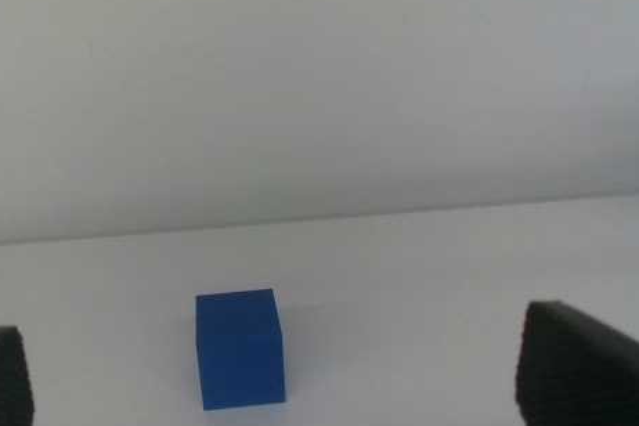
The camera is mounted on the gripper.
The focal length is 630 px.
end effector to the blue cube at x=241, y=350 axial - 20.2 centimetres
